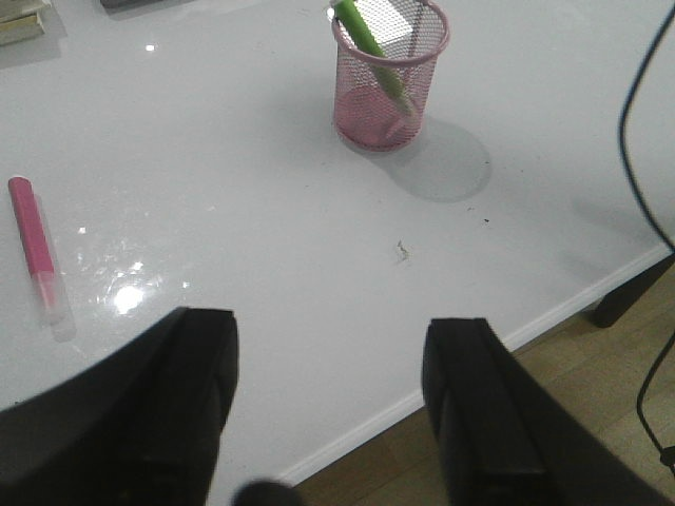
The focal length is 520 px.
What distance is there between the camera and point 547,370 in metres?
1.11

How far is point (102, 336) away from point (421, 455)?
30.98 inches

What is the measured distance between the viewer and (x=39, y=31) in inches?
20.17

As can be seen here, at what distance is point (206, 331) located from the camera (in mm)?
104

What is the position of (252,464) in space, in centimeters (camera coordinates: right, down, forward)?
(-5.1, 14.1, 31.2)

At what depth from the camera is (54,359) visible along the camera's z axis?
1.123 ft

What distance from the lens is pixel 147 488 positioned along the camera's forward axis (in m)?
0.07

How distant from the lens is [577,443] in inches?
3.01

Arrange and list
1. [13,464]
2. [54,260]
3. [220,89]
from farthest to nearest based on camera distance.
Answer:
[220,89]
[54,260]
[13,464]

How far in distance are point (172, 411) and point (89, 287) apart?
12.91 inches

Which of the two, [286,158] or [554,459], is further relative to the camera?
[286,158]

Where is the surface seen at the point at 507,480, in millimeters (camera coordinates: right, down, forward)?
(24, 35, 73)

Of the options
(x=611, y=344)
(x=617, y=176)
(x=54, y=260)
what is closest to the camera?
(x=54, y=260)

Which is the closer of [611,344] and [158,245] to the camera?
[158,245]

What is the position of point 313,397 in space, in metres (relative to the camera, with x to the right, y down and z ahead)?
(-0.016, 0.109, 0.335)

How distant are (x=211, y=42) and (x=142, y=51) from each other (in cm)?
6.6

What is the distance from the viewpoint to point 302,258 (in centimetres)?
39.1

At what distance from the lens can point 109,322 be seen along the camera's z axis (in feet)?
1.18

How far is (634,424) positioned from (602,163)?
0.84m

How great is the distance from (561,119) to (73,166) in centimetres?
43.1

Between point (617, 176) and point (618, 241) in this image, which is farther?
point (617, 176)

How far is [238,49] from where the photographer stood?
1.697 feet
